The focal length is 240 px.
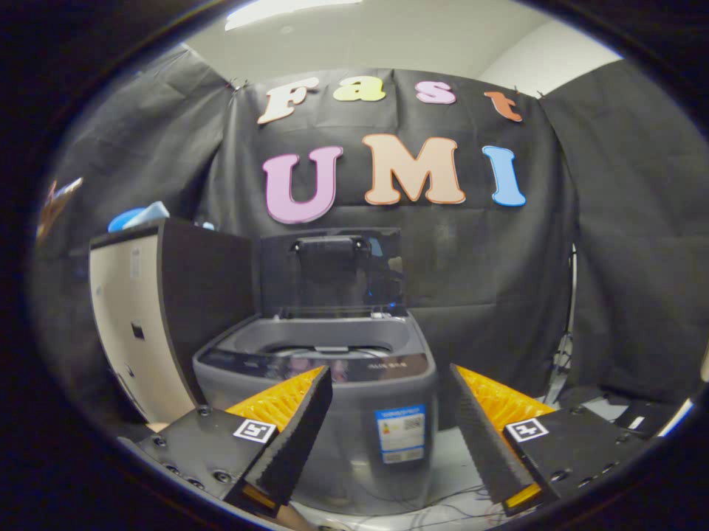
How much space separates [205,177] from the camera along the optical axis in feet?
2.625

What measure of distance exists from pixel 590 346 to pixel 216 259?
1.315 meters

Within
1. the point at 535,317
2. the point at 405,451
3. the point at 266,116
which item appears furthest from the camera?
the point at 266,116

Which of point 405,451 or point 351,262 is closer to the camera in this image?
point 405,451

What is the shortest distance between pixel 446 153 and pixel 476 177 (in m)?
0.147

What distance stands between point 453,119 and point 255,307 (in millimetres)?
1012

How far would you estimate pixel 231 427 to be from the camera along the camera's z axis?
0.205 feet

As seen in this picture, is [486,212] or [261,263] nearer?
[261,263]

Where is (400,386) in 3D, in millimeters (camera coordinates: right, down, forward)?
(51, 169, 258)

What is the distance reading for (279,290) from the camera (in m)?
0.578

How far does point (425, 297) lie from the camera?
0.741 metres

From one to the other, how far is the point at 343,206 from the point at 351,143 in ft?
0.889

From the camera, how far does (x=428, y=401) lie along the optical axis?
0.263 meters

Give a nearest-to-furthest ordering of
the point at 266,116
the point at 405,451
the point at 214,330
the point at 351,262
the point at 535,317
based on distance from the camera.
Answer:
the point at 405,451 → the point at 214,330 → the point at 351,262 → the point at 535,317 → the point at 266,116

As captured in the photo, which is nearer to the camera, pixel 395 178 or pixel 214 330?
pixel 214 330

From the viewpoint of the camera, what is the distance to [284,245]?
574mm

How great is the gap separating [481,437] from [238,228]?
941 millimetres

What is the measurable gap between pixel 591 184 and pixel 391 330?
101.0cm

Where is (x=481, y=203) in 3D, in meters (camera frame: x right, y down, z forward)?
(0.425, -0.254, 0.724)

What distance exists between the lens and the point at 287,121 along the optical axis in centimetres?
79.0

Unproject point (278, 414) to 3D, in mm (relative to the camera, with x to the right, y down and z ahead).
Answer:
(-38, 76, 87)

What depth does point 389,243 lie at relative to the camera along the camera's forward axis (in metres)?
0.556

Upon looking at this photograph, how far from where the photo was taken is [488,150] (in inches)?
28.28
